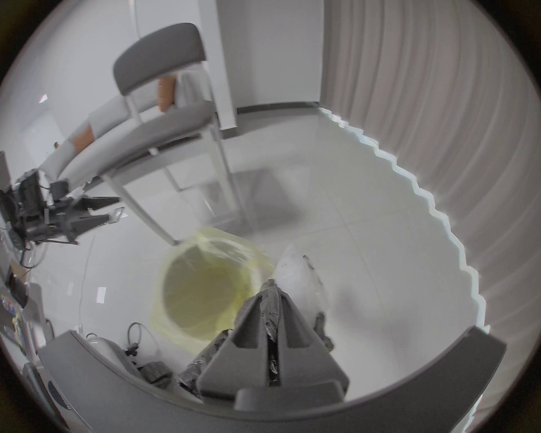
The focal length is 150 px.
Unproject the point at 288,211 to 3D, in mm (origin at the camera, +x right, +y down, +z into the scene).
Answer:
(82, -24, 661)

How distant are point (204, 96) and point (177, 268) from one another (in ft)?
4.364

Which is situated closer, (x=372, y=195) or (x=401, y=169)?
(x=372, y=195)

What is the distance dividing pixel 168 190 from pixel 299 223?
82.8 centimetres

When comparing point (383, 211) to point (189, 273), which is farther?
point (383, 211)

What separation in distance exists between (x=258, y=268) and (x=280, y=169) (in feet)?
2.271

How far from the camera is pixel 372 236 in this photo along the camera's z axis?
1.825 ft

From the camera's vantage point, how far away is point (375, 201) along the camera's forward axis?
0.670m

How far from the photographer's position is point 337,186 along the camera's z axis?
74.3 centimetres

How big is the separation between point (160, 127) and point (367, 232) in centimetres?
81.8

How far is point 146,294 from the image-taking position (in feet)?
1.473

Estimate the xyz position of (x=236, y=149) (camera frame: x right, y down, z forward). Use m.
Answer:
(-0.261, -0.511, 1.037)

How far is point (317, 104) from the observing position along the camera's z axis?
1642 mm

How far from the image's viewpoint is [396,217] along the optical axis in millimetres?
600

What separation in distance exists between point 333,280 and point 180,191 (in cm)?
92.3

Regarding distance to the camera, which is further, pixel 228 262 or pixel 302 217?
pixel 302 217

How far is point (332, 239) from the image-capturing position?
1.850 feet

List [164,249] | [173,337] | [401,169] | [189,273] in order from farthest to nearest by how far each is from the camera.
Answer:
[401,169], [164,249], [189,273], [173,337]

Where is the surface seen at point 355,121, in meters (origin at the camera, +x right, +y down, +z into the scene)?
(0.811, -0.914, 1.126)

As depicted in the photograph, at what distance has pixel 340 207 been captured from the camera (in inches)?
25.88

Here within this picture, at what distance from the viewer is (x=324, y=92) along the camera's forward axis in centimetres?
140.1

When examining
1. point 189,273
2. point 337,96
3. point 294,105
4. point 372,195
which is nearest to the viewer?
point 189,273

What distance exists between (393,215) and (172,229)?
111.5 cm
